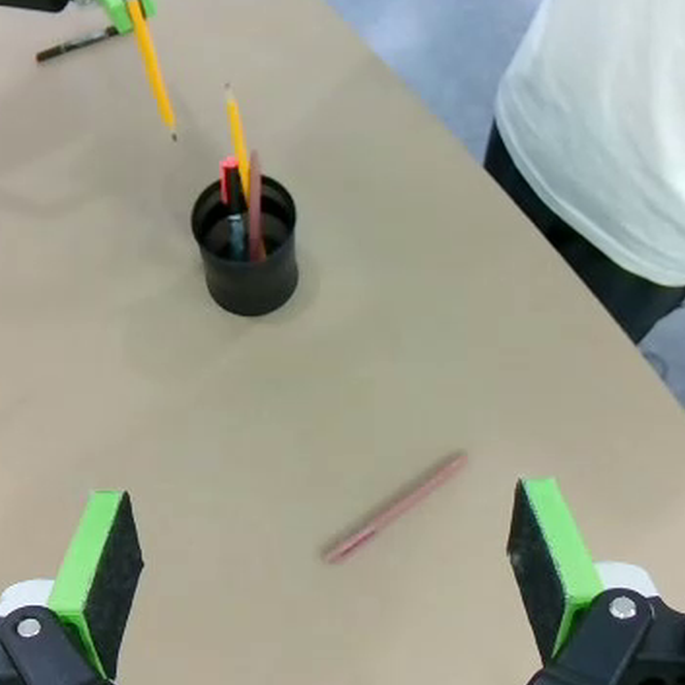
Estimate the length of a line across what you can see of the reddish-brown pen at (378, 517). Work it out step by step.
Real span ≈ 14.0 cm
Edges: (322, 560), (464, 454)
Apparent span = √((464 − 322)² + (560 − 454)²) = 177 px
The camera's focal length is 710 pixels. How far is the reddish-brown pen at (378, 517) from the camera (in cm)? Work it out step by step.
Depth = focal length × real span / apparent span = 710 × 14.0 / 177 = 56.2 cm
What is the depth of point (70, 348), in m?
0.595
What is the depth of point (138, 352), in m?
0.594
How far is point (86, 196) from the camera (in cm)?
66.1
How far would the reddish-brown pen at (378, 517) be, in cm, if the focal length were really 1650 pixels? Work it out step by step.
Depth = focal length × real span / apparent span = 1650 × 14.0 / 177 = 130.5 cm
